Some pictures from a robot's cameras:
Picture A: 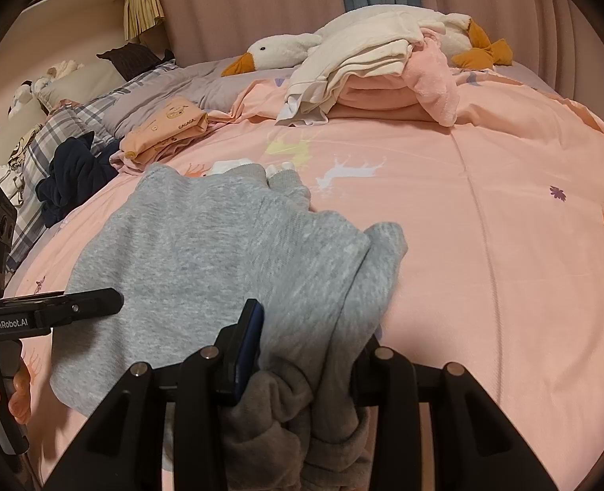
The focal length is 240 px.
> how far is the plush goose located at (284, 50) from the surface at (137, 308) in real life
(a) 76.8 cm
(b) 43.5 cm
a
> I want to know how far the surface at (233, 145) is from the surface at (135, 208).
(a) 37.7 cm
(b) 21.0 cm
b
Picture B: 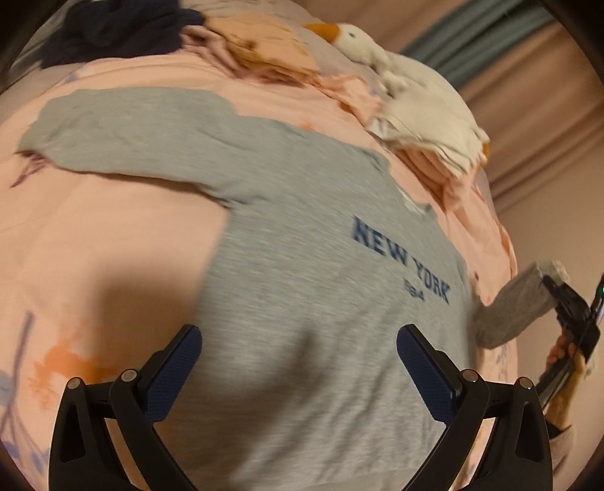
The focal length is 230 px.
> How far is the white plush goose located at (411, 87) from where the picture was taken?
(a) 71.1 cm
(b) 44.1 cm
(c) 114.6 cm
b
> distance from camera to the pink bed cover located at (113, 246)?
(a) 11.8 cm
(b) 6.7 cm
a
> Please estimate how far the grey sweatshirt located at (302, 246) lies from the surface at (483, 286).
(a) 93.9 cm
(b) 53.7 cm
b
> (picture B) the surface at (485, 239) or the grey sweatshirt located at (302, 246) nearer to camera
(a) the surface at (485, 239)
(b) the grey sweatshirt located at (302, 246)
b
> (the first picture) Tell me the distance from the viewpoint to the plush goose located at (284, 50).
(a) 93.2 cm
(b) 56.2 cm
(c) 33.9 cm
b
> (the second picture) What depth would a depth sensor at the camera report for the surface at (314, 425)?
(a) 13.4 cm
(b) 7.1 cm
a
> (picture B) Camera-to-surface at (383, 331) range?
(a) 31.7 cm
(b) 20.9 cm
b
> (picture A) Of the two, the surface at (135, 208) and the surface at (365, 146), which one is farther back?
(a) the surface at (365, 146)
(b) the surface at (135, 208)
a
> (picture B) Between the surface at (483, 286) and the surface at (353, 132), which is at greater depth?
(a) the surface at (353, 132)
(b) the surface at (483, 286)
b
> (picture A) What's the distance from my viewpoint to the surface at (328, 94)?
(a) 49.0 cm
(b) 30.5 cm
b
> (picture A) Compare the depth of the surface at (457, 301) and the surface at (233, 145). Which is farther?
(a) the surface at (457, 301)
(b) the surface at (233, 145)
b
